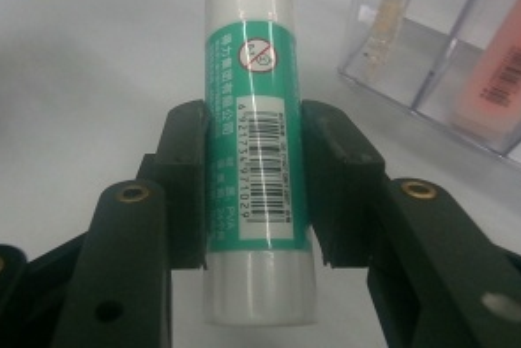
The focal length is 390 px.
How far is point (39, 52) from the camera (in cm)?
22.6
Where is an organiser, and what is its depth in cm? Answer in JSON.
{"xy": [474, 34], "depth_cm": 13.8}
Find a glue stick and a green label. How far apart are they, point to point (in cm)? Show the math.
Glue stick: pixel (258, 258), depth ≈ 8.4 cm
Green label: pixel (255, 168), depth ≈ 9.0 cm
Gap across the image ≈ 1.9 cm
Depth gap = 9.0 − 8.4 = 0.6 cm
Straight-line distance = √(gap across the image² + depth gap²) = √(1.9² + 0.6²) = 2.0 cm
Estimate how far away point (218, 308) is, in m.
0.083
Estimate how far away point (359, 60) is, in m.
0.184
